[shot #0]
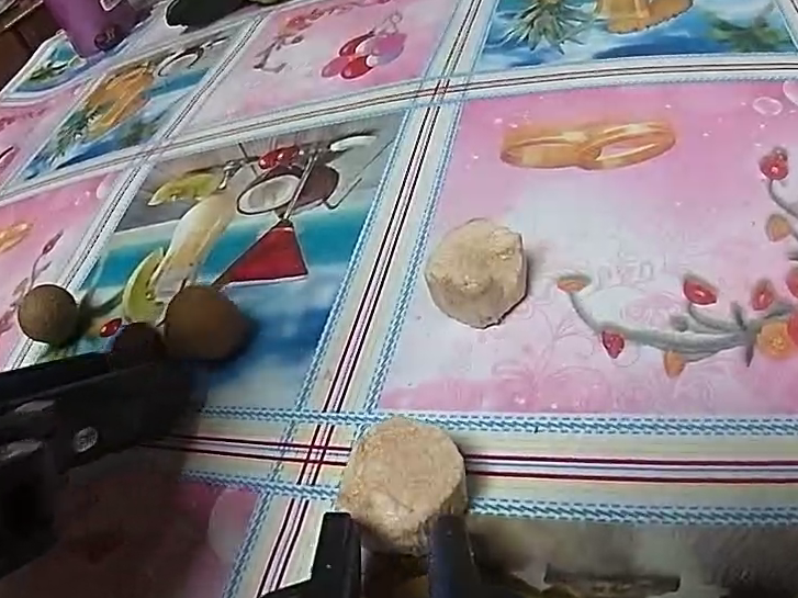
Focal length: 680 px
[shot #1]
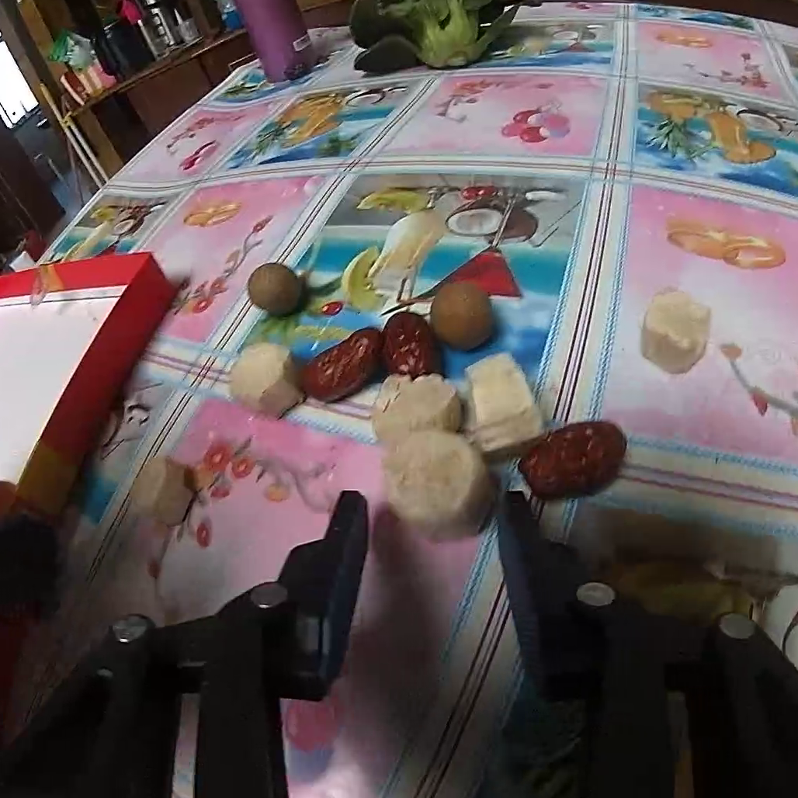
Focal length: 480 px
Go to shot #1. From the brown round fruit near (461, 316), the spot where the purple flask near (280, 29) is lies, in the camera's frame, 16.9 centimetres to the left, 35.0 centimetres up and 23.5 centimetres forward.
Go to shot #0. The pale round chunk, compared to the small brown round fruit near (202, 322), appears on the right side in the image.
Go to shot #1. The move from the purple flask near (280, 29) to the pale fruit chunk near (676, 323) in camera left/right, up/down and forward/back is 23.7 centimetres to the right, 35.3 centimetres down and 24.9 centimetres back.
